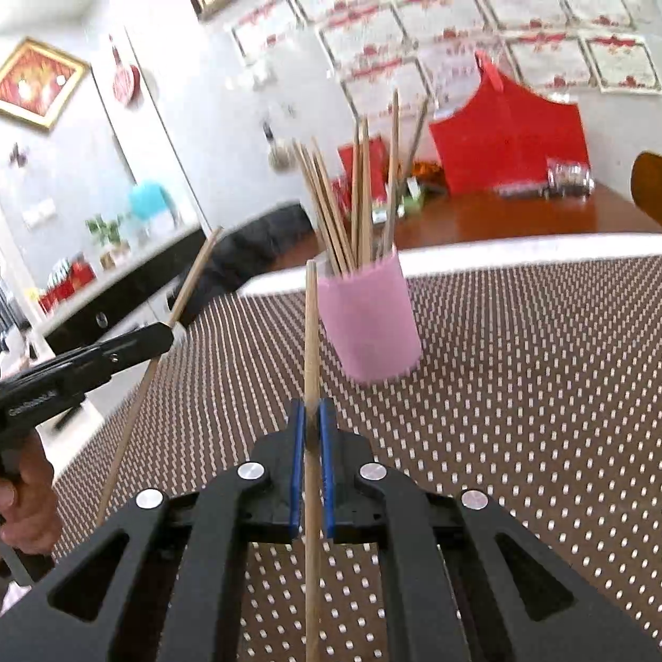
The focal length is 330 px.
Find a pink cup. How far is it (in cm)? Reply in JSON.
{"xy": [364, 307], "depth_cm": 25.6}
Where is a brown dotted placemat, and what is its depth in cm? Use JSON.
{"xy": [567, 391], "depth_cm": 19.0}
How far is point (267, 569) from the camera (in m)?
0.17
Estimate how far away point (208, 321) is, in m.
0.59
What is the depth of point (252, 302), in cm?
58.5
